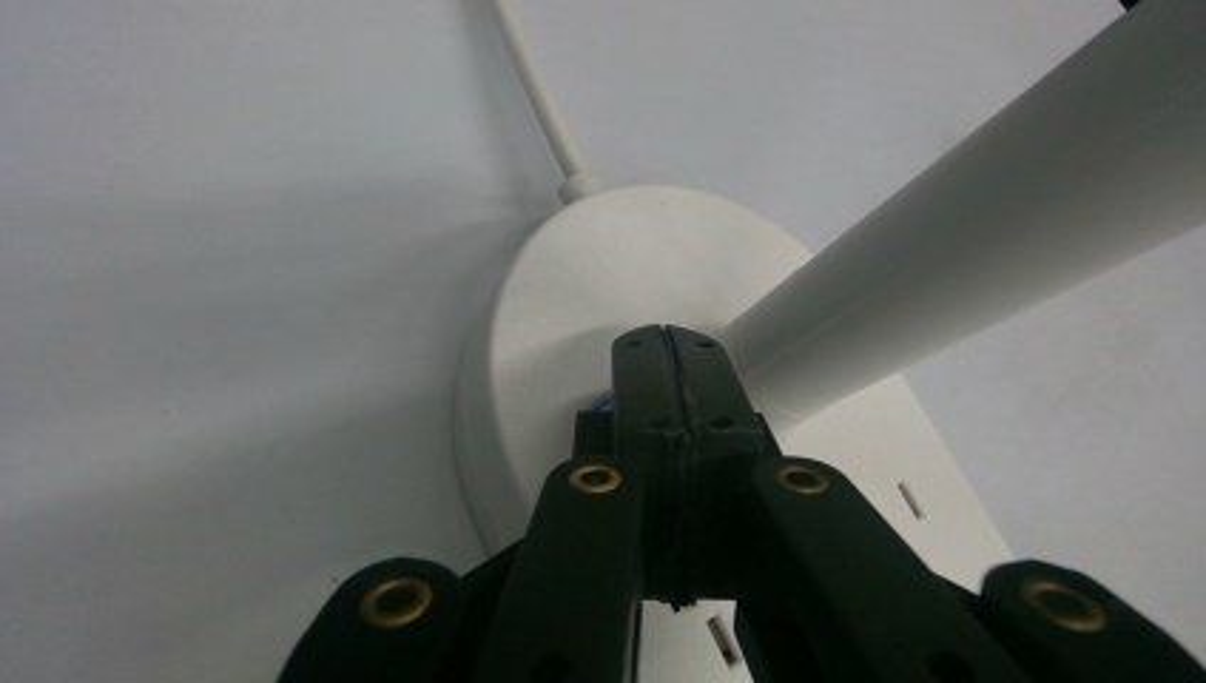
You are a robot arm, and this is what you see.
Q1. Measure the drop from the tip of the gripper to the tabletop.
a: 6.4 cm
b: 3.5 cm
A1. b: 3.5 cm

